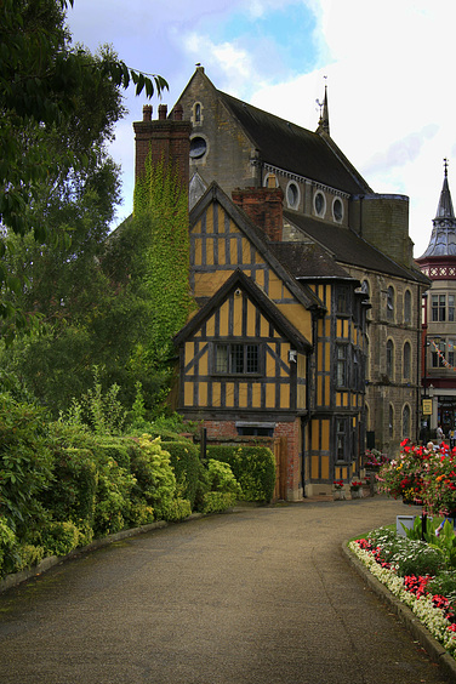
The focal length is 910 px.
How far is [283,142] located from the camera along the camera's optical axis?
5117cm

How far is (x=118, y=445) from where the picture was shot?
1421cm

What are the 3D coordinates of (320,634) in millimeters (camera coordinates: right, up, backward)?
(793, -2503, -7777)

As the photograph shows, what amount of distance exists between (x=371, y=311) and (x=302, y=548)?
39.2m

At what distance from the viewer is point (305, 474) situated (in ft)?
99.4

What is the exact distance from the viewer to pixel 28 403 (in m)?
12.0

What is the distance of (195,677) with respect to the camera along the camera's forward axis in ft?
20.7

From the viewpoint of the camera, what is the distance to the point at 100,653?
6840 millimetres

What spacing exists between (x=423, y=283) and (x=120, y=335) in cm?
3483

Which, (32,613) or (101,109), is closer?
(32,613)

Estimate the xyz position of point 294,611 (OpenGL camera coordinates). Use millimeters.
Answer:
(631, -2573, -8676)

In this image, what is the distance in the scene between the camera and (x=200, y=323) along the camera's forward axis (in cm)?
2799

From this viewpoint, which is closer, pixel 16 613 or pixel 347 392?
pixel 16 613

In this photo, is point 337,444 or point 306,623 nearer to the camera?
point 306,623

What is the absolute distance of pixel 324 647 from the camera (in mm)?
7362

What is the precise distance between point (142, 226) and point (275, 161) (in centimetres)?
2121

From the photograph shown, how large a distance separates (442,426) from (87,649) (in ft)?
215

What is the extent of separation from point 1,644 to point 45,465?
3.06 metres

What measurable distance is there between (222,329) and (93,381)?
469 centimetres

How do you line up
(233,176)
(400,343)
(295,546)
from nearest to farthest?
(295,546) → (233,176) → (400,343)

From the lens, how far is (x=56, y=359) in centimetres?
2454

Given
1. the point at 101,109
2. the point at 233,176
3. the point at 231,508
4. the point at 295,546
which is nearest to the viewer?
the point at 295,546

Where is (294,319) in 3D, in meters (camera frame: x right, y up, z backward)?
(2.12, 0.72, -29.03)
